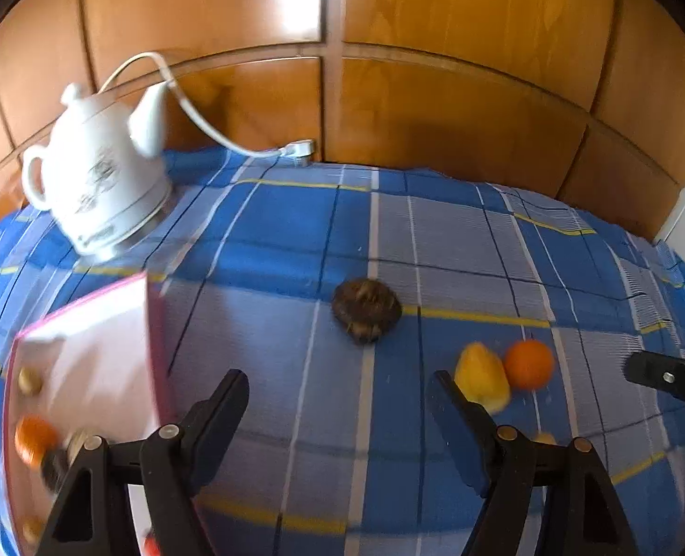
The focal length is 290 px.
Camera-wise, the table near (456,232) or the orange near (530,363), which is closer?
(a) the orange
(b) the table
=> a
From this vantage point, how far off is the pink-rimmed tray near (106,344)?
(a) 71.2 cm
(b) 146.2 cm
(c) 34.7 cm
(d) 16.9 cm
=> d
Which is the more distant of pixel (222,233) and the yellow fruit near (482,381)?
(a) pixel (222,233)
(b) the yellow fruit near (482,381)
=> a
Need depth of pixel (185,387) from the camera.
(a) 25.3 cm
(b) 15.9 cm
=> b
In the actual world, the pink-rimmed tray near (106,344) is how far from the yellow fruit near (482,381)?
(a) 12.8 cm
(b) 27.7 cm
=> b
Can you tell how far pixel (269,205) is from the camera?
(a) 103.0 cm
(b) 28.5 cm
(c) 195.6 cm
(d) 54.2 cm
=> b
